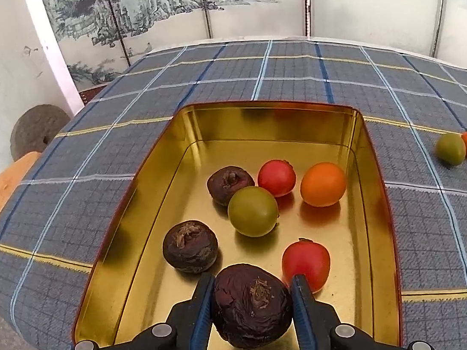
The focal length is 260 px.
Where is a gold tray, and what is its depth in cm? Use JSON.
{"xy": [132, 290], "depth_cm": 17.9}
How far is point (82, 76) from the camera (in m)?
1.216
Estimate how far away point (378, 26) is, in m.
0.677
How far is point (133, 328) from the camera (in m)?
0.161
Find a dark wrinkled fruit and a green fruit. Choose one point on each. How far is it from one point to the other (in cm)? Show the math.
Dark wrinkled fruit: at (251, 301), depth ≈ 10.0 cm
Green fruit: at (253, 209), depth ≈ 17.9 cm
Difference across the image ≈ 3.8 cm
Depth difference = 17.9 - 10.0 = 7.9 cm
Distance = sqrt(difference across the image^2 + depth difference^2) = sqrt(3.8^2 + 7.9^2) = 8.8 cm
